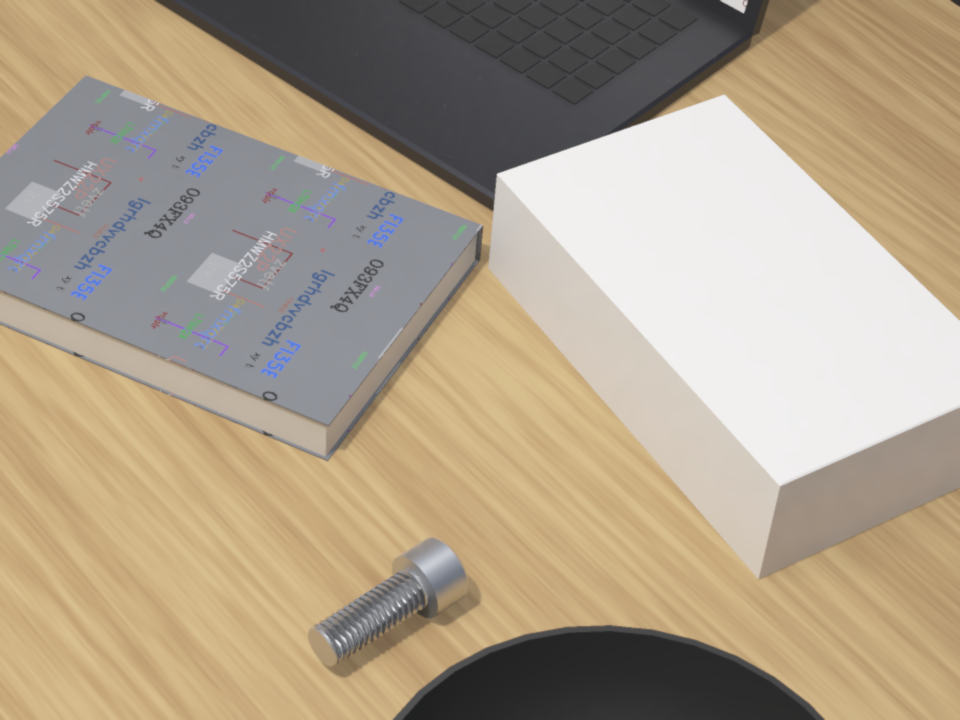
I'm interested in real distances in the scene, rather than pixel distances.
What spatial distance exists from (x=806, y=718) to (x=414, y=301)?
328 millimetres

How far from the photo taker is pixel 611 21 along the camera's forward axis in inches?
52.74

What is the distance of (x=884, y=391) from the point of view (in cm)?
106.8

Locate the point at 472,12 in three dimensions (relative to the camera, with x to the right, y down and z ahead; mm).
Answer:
(-4, -198, 1339)

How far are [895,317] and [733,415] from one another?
107 mm

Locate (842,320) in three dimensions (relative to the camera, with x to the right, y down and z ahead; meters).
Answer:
(0.169, -0.018, 1.099)

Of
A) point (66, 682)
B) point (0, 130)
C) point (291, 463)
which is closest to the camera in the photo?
point (66, 682)

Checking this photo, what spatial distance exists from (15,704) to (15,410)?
172 millimetres

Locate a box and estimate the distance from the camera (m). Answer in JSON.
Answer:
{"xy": [738, 328], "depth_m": 1.091}

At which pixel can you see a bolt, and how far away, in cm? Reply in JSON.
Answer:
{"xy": [393, 601], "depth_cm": 101.5}

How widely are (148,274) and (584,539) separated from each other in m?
0.254

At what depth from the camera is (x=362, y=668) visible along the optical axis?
3.340ft

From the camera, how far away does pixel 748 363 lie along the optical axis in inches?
42.32

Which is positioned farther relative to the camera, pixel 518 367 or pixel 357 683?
pixel 518 367

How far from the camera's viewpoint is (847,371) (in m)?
1.075

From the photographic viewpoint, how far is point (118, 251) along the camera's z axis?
45.63 inches

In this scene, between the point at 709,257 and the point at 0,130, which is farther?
the point at 0,130

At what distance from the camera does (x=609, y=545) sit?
1.077 metres

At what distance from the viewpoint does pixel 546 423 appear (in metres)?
1.129
